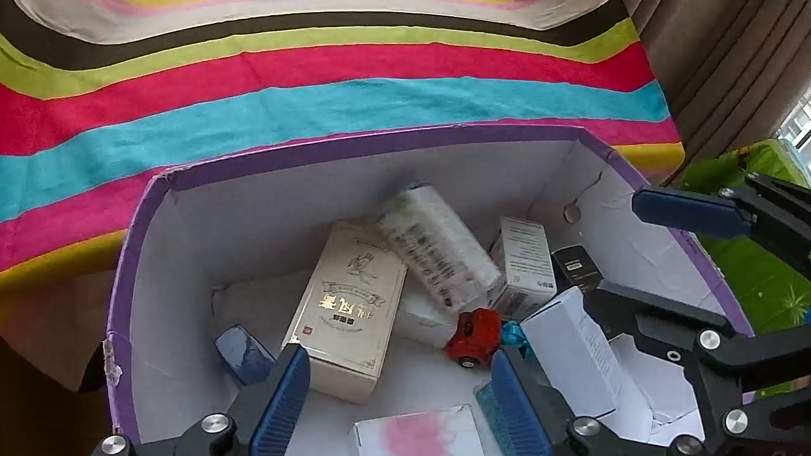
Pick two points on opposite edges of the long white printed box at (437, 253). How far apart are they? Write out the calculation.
Physical span ~ 4.3 cm
Opposite edges: (413, 274), (468, 228)
Apparent span = sqrt((468 - 413)**2 + (274 - 228)**2) = 72 px
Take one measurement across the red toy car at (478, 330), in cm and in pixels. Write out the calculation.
Physical span ~ 4.1 cm
Opposite edges: (463, 365), (489, 309)
Apparent span = sqrt((489 - 463)**2 + (365 - 309)**2) = 62 px
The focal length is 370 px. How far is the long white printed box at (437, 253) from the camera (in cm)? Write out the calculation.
Distance from the camera = focal length * physical span / apparent span = 370 * 4.3 / 72 = 22.1 cm
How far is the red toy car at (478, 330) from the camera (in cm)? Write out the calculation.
Distance from the camera = focal length * physical span / apparent span = 370 * 4.1 / 62 = 24.5 cm
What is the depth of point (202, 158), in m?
0.198
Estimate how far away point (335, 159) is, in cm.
18.7
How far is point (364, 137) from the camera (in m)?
0.184
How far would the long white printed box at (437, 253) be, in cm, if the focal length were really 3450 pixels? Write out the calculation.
Distance from the camera = focal length * physical span / apparent span = 3450 * 4.3 / 72 = 206.0 cm
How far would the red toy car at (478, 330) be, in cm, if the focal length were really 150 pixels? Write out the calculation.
Distance from the camera = focal length * physical span / apparent span = 150 * 4.1 / 62 = 9.9 cm
